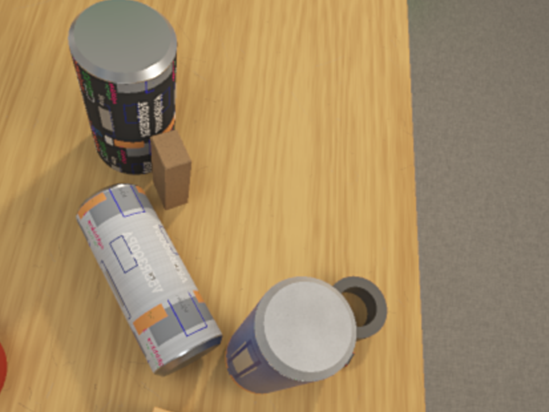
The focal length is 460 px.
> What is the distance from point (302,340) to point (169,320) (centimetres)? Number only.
11
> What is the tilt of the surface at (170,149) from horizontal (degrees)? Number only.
0
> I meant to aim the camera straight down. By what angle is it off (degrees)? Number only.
28
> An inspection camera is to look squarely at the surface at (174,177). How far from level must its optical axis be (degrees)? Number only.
0
